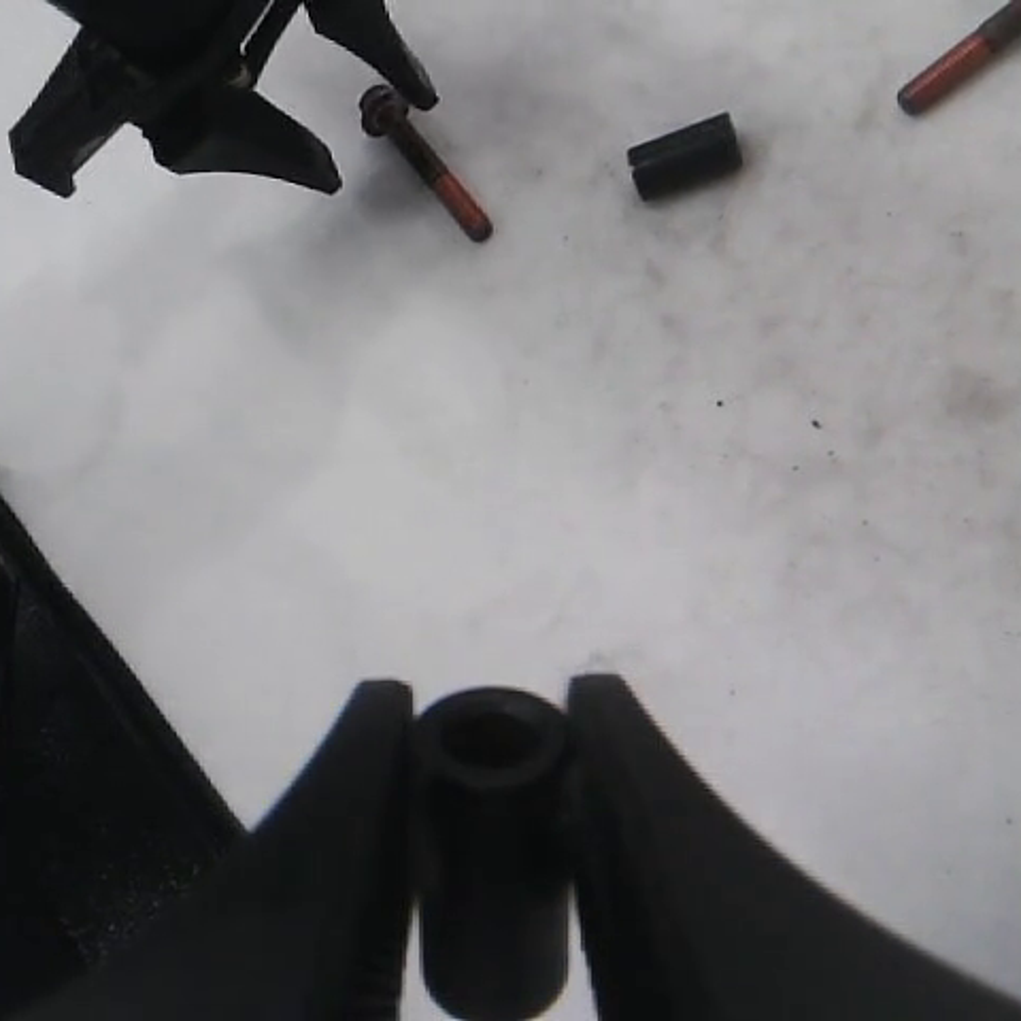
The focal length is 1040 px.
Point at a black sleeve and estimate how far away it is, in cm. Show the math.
Location: (488, 862)
Endpoints: (415, 854), (568, 854)
Size in pixels = 568 − 415 = 153 px
True size ≈ 1.6 cm
Distance from the camera = focal length × true size ÷ size in pixels = 1040 × 1.6 ÷ 153 = 10.9 cm
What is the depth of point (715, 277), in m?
0.332
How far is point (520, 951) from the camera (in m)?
0.110
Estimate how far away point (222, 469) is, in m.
0.392
